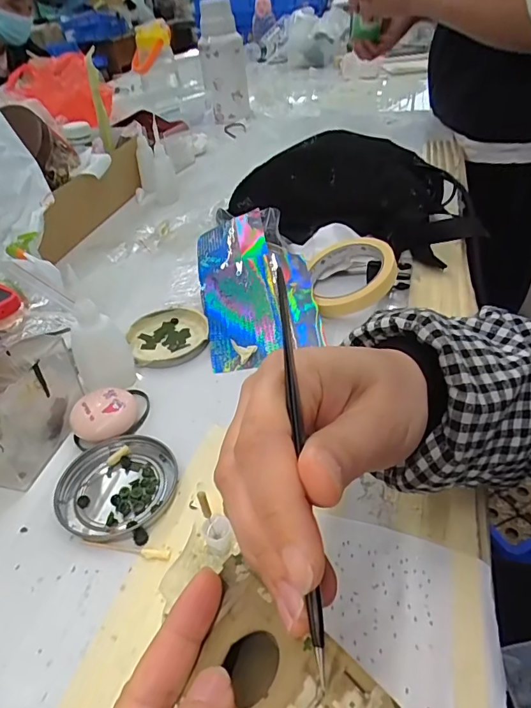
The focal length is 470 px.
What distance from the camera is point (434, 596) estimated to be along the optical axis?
252 mm

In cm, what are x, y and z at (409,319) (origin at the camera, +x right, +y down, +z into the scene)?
(7.4, -1.8, 24.0)

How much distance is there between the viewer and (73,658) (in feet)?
0.80

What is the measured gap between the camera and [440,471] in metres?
0.23

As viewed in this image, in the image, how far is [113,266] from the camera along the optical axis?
57.7 cm

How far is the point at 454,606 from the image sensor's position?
249 millimetres

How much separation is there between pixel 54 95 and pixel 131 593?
82.3 centimetres

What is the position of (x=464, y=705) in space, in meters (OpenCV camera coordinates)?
(0.092, 0.162, 0.216)

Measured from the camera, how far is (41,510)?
1.011ft

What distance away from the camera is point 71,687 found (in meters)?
0.23

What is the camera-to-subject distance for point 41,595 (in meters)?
0.27

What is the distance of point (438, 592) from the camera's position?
0.833 feet

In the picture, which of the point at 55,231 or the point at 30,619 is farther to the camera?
the point at 55,231

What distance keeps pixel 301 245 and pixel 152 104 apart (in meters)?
1.12

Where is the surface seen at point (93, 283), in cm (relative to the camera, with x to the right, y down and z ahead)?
(-20.3, -8.3, 55.4)

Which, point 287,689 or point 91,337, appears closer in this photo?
point 287,689

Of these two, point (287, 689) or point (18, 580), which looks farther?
point (18, 580)

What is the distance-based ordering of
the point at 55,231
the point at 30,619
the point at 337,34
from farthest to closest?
the point at 337,34, the point at 55,231, the point at 30,619

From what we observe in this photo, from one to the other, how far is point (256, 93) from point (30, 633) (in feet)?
3.97

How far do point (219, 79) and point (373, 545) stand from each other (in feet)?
3.44

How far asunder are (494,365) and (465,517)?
10.5cm

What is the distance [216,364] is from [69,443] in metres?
0.14

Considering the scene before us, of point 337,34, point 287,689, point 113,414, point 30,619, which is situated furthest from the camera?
point 337,34
